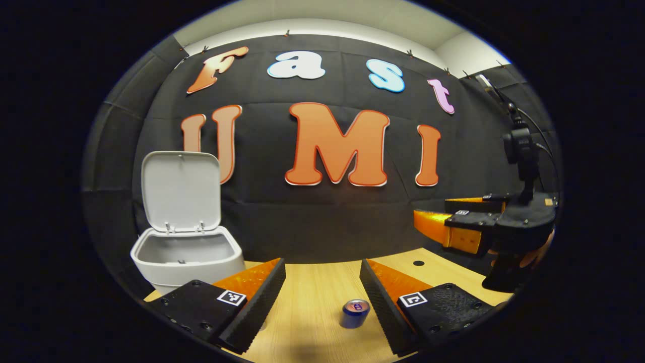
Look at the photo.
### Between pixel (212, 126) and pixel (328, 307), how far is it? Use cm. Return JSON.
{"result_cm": 83.0}

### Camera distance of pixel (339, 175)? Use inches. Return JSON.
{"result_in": 21.9}

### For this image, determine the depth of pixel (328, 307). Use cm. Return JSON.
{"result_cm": 34.4}

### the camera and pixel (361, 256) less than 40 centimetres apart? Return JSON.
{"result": false}

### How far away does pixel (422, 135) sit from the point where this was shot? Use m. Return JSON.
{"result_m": 0.580}

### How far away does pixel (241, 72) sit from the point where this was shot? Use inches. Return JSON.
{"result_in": 19.7}

